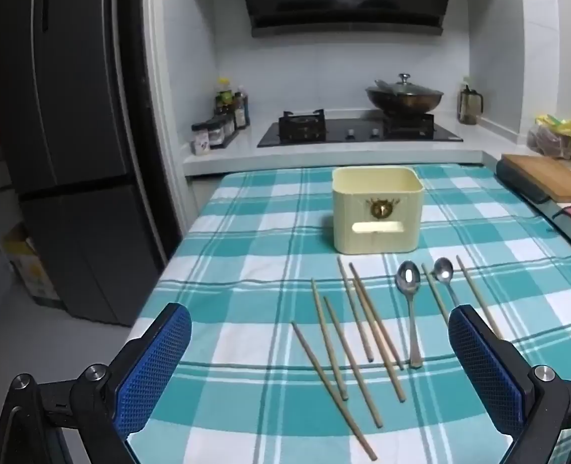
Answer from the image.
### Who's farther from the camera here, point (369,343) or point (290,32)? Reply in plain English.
Of point (369,343) and point (290,32), the one with the larger depth is point (290,32).

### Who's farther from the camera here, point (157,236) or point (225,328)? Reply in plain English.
Of point (157,236) and point (225,328), the one with the larger depth is point (157,236).

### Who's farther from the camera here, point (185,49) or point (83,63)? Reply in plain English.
Of point (185,49) and point (83,63), the one with the larger depth is point (185,49).

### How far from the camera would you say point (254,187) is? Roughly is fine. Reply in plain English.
From the lens, point (254,187) is about 88 centimetres away.

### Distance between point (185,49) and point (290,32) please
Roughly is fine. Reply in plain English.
The straight-line distance between point (185,49) and point (290,32) is 54 centimetres.

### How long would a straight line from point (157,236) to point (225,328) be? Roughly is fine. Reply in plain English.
Taking depth into account, point (157,236) and point (225,328) are 76 centimetres apart.

